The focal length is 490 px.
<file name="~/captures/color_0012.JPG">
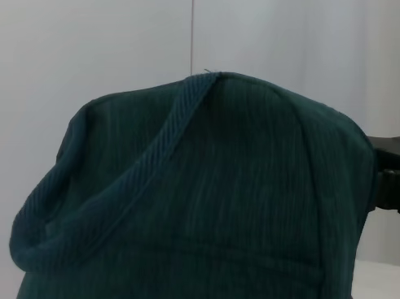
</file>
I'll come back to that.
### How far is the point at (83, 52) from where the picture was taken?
about 550mm

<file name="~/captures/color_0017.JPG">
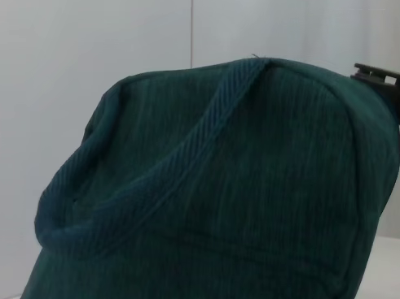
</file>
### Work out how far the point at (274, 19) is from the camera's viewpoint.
about 871mm

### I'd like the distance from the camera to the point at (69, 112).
about 532mm

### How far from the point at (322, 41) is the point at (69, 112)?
about 657mm

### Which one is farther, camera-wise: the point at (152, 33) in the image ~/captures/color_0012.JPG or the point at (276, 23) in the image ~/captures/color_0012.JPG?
the point at (276, 23) in the image ~/captures/color_0012.JPG

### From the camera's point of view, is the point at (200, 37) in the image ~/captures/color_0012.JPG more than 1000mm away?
no

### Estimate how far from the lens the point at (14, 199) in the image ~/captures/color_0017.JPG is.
about 485mm

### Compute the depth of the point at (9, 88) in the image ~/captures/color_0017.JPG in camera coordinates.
about 473mm

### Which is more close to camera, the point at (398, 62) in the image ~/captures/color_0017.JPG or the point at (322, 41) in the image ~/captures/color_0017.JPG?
the point at (322, 41) in the image ~/captures/color_0017.JPG

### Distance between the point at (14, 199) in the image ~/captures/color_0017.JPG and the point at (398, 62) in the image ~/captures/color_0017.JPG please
about 1241mm

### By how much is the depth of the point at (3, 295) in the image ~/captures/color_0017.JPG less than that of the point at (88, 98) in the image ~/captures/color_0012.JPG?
75mm

